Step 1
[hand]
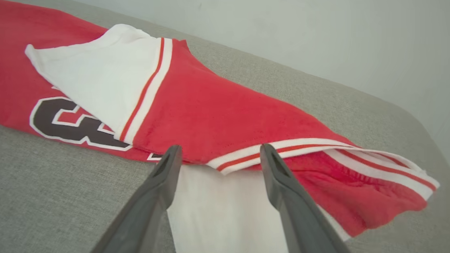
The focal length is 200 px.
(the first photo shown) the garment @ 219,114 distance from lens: 180 mm.
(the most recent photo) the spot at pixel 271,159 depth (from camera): 97 mm.
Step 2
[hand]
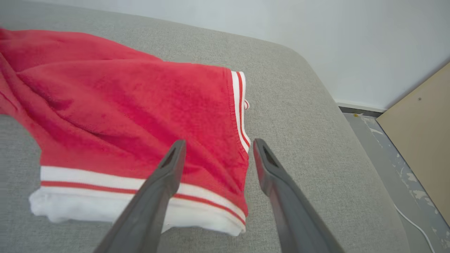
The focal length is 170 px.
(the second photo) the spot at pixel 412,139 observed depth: 828 mm.
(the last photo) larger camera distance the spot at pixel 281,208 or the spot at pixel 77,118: The spot at pixel 77,118.
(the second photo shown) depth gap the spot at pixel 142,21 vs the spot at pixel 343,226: 132 mm.
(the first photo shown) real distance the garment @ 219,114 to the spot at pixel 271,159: 92 mm.
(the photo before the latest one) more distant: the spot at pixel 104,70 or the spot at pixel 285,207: The spot at pixel 104,70.
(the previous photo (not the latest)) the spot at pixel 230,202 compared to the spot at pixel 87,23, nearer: The spot at pixel 230,202.
